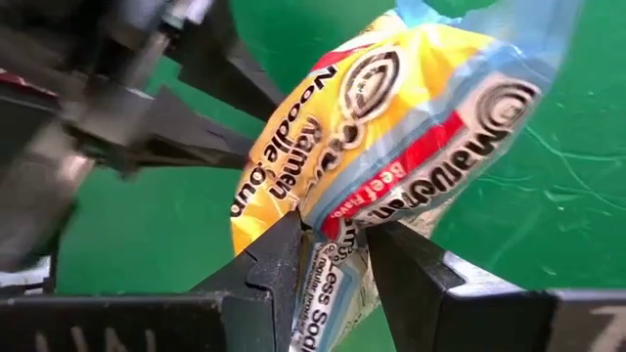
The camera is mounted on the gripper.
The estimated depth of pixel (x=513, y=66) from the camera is 6.7 centimetres.
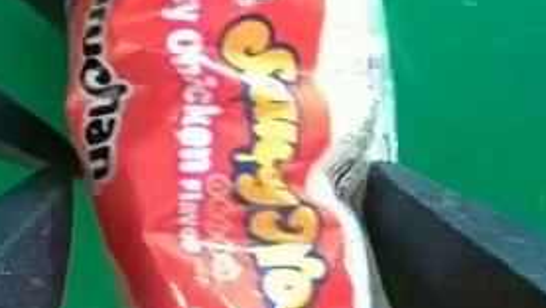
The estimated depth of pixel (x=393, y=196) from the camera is 10.1 centimetres.
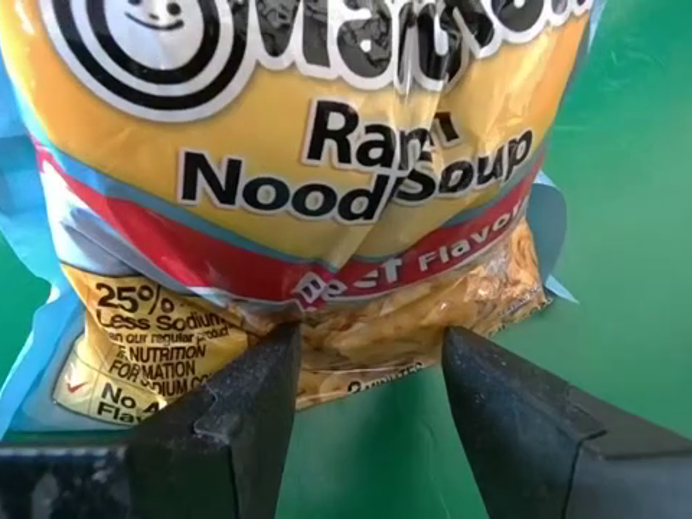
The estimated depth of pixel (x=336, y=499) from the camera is 9.6 centimetres.
